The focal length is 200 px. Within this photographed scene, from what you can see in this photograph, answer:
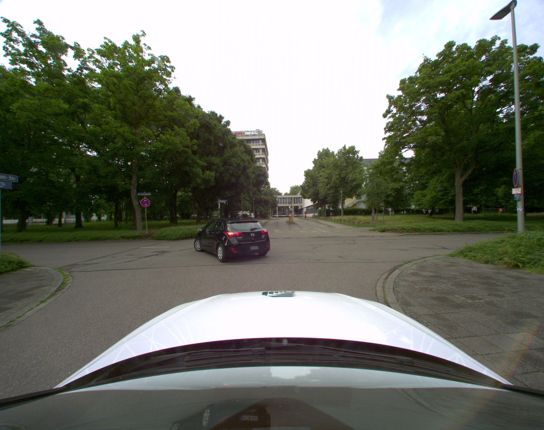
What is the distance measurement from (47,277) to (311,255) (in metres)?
7.71

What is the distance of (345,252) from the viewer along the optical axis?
7.93m

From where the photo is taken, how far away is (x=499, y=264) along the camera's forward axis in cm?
527

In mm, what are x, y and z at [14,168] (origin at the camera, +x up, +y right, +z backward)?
(3880, -22454, -17482)

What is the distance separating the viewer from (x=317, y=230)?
18.1 metres

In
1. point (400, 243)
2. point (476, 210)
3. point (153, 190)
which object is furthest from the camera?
point (476, 210)

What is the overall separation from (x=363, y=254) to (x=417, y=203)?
23400mm

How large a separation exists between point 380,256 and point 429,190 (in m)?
23.1

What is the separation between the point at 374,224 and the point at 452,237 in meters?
8.85

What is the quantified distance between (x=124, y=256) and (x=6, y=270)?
9.74 ft

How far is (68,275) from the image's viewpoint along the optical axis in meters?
5.80

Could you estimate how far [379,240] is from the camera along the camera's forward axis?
11.5 m

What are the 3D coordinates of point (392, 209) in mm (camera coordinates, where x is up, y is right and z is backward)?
(1025, 29710, -51736)

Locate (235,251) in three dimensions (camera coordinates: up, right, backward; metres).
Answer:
(-1.12, -1.21, -6.12)

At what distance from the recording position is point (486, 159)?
15173 millimetres

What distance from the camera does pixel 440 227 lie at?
49.5 ft

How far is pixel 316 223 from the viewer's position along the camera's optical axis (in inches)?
1025

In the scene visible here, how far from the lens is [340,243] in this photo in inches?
408

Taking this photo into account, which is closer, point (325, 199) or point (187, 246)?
point (187, 246)

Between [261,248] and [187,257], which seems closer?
[261,248]

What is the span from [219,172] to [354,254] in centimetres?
1509

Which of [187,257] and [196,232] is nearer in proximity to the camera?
[187,257]

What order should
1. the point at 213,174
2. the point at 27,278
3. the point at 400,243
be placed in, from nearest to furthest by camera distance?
the point at 27,278 → the point at 400,243 → the point at 213,174
